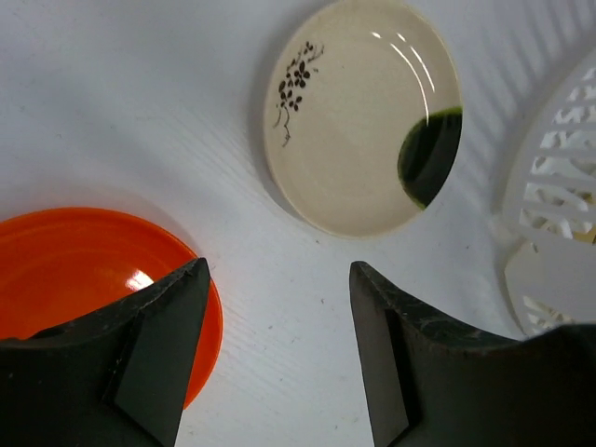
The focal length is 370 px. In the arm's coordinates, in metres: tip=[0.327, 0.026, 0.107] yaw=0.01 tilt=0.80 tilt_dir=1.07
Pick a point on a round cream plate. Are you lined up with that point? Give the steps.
Round cream plate: pixel (365, 70)
Spot straight below the gripper: (219, 226)
Offset right in the picture ≈ 0.100 m
Offset up in the picture ≈ 0.099 m
Picture right, in the arm's axes = (cos(yaw), sin(yaw)) = (cos(0.01), sin(0.01)) = (1.000, 0.010)
Picture up, in the arm's axes = (-sin(yaw), cos(yaw)) = (-0.010, 1.000)
Move = offset right · picture right + offset up · picture up = 0.100 · (1.000, 0.010) + 0.099 · (-0.010, 1.000) = (0.099, 0.100) m
Target = tip + move = (0.327, 0.026) + (0.099, 0.100) = (0.426, 0.126) m
Length of the move = √(0.099² + 0.100²) = 0.141 m
Lined up (within 0.02 m)? 0.141 ≥ 0.02, so no
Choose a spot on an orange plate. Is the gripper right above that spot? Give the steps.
Orange plate: pixel (71, 261)
Spot straight below the gripper: (219, 226)
Offset right in the picture ≈ -0.082 m
Offset up in the picture ≈ -0.010 m
Picture right, in the arm's axes = (cos(yaw), sin(yaw)) = (cos(0.01), sin(0.01)) = (1.000, 0.010)
Picture up, in the arm's axes = (-sin(yaw), cos(yaw)) = (-0.010, 1.000)
Move = offset right · picture right + offset up · picture up = -0.082 · (1.000, 0.010) + (-0.010) · (-0.010, 1.000) = (-0.082, -0.011) m
Target = tip + move = (0.327, 0.026) + (-0.082, -0.011) = (0.245, 0.015) m
Length of the move = √((-0.082)² + (-0.011)²) = 0.083 m
Lined up (within 0.02 m)? 0.083 ≥ 0.02, so no
